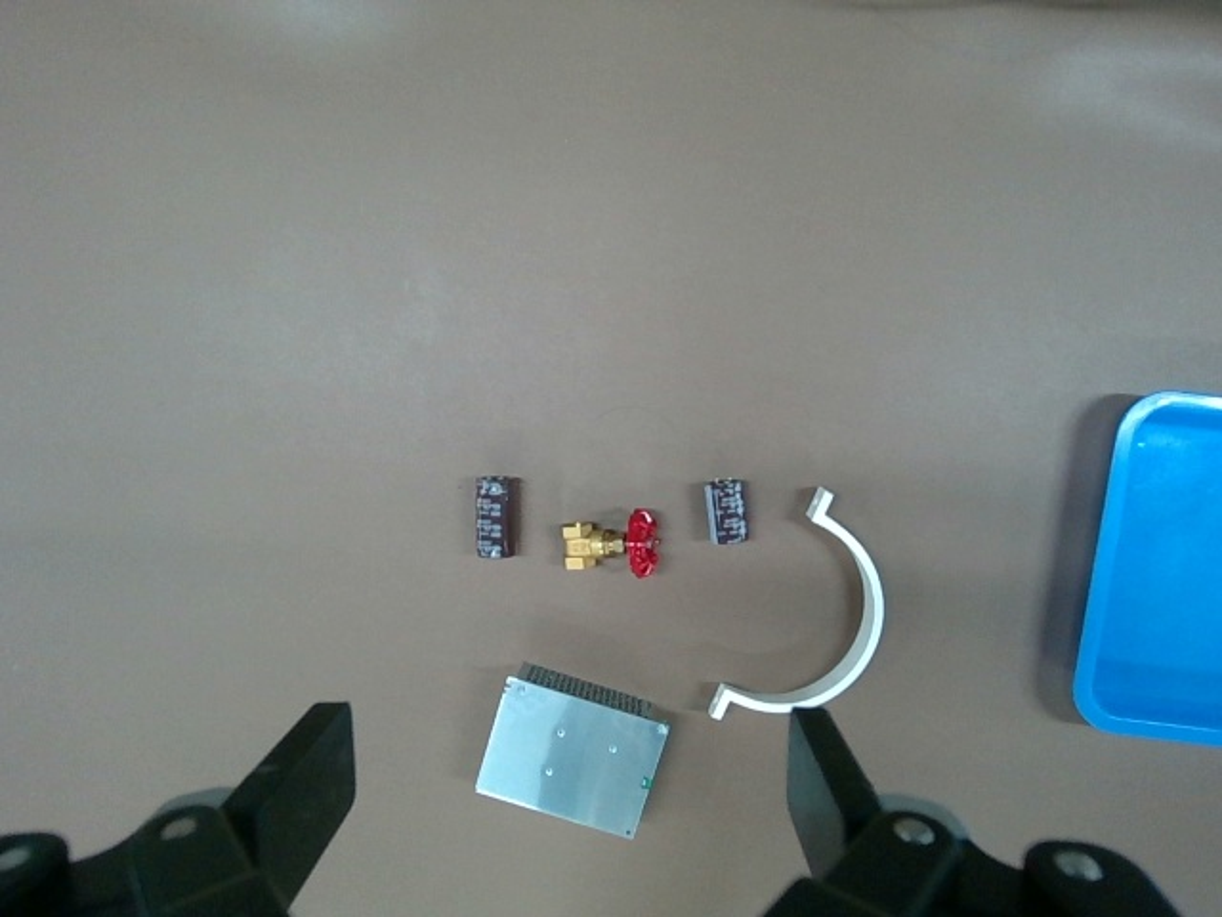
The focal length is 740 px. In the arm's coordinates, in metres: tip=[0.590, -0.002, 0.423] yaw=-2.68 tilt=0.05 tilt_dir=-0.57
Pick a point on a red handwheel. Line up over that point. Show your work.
Red handwheel: at (642, 539)
Spot straight below the gripper: (619, 520)
Offset right in the image: about 0.018 m
Offset up in the image: about -0.009 m
Image right, in the arm's axes = (cos(yaw), sin(yaw)) = (cos(-2.68), sin(-2.68)) = (-0.895, -0.445)
Image up, in the arm's axes = (-sin(yaw), cos(yaw)) = (0.445, -0.895)
Move = offset right * image right + offset up * image up = 0.018 * (-0.895, -0.445) + (-0.009) * (0.445, -0.895) = (-0.020, 0.000) m
New position = tip + move = (0.590, -0.002) + (-0.020, 0.000) = (0.570, -0.002) m
Length of the move = sqrt((-0.020)^2 + 0.000^2) = 0.02000 m
Lined up to begin with (within 0.02 m)? 0.02000 >= 0.02, so no
